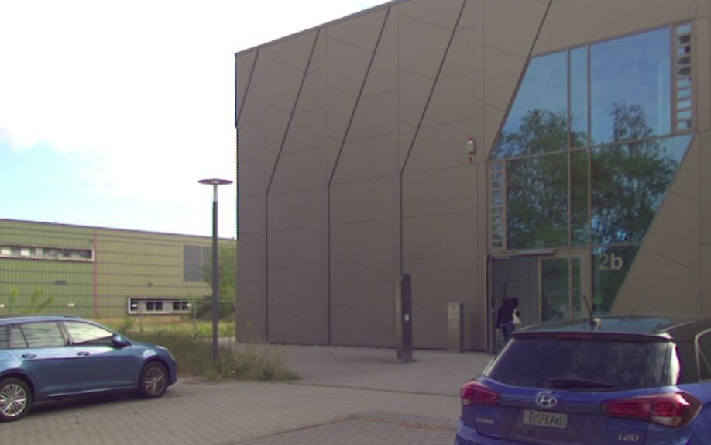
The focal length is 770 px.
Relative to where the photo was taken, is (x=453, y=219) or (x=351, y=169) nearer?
(x=453, y=219)

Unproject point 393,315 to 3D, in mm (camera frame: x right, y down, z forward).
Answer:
(1083, 2617, 22288)

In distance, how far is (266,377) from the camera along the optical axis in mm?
14943

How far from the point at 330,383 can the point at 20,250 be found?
6994 cm

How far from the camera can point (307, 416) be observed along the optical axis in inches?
412

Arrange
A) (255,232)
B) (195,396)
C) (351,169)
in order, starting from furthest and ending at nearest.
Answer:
(255,232), (351,169), (195,396)

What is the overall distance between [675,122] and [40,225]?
7170 centimetres

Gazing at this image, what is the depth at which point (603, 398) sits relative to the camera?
4649 millimetres

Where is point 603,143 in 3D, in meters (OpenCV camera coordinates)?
(5.87, -1.77, 18.99)

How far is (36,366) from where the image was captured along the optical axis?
10.9 m

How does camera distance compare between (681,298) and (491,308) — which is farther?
(491,308)

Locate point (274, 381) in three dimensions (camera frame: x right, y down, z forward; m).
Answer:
(-1.59, 3.02, 14.87)

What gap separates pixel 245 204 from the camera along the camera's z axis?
26455 mm

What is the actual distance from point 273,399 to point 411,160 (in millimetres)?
11405

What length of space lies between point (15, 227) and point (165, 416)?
237ft

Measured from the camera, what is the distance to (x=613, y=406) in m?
4.57

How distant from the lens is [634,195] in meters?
41.5

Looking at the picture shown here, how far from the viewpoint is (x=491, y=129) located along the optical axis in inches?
822

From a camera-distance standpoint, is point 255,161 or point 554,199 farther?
point 554,199

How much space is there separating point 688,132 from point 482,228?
537 centimetres

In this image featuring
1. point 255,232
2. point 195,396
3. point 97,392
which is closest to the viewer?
point 97,392

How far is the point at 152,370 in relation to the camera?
12.7m

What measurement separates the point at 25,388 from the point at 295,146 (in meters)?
15.4
